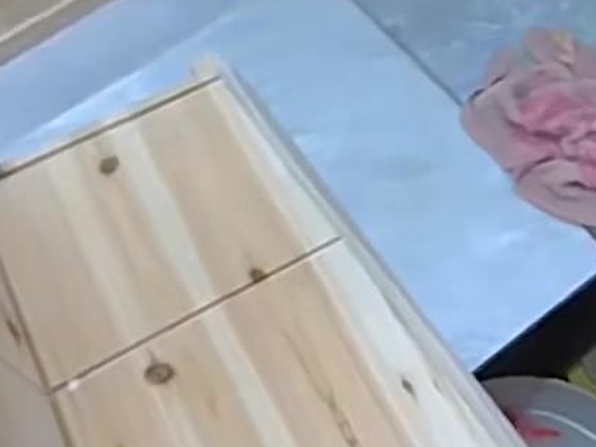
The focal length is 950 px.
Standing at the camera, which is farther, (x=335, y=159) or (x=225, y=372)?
(x=335, y=159)

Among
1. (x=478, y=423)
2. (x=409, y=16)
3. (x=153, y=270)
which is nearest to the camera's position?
(x=478, y=423)

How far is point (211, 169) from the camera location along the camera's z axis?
0.62 m

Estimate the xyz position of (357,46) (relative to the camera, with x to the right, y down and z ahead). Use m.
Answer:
(0.044, -0.125, 0.679)

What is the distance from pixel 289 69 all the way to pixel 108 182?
0.15 metres

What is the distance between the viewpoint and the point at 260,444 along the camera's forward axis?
0.53 m

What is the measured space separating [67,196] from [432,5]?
28.7cm

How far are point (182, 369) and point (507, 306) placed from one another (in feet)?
0.65

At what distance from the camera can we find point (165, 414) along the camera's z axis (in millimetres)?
541

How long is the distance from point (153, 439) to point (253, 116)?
0.22m

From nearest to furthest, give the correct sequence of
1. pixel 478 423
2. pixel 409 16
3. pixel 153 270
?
1. pixel 478 423
2. pixel 153 270
3. pixel 409 16

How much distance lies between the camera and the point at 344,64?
2.211 feet

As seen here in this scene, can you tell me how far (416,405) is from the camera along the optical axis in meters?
0.53

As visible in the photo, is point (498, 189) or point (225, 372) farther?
point (498, 189)

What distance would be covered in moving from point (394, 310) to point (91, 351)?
174 mm

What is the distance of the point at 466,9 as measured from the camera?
2.253 feet

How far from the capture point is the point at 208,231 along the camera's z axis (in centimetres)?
59.7

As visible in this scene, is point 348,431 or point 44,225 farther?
point 44,225

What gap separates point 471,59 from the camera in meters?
0.66

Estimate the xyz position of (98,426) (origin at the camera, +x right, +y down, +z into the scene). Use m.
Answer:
(-0.107, 0.112, 0.541)

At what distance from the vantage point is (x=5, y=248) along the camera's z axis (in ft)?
1.97

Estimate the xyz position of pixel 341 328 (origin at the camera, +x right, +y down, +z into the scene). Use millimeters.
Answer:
(26, 61, 552)

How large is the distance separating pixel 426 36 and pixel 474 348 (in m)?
0.23
